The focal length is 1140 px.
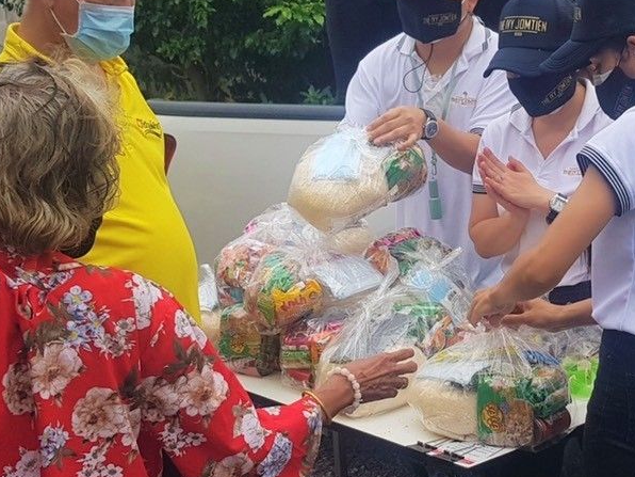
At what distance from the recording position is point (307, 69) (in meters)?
7.85

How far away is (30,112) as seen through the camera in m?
1.60

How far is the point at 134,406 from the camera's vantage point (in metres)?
1.68

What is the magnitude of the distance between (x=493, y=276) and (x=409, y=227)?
360 mm

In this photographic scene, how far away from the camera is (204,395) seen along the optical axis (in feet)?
5.57

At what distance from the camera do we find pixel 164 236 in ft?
8.26

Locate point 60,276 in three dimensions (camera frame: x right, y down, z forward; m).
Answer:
(-0.34, 0.05, 1.62)

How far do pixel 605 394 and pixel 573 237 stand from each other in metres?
0.34

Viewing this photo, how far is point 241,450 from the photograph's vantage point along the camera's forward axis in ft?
5.69

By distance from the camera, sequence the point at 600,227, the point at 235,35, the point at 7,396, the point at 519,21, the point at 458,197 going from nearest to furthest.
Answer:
the point at 7,396 < the point at 600,227 < the point at 519,21 < the point at 458,197 < the point at 235,35

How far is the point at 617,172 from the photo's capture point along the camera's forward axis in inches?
80.5

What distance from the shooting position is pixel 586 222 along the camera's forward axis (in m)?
2.07

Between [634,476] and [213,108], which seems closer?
[634,476]

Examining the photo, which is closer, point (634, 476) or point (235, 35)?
point (634, 476)

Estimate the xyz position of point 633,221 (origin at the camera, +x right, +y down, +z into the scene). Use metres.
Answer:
(0.60, -0.03, 2.11)

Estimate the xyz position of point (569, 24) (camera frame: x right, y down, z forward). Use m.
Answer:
(0.60, -0.51, 2.69)

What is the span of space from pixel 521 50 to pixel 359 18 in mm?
2323

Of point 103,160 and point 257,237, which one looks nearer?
point 103,160

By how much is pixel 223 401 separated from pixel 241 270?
1.32 meters

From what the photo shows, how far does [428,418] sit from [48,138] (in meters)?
1.16

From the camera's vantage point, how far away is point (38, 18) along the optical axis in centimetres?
256

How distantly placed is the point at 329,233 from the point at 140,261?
2.27ft

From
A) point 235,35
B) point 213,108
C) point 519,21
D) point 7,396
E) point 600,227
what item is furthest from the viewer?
point 235,35
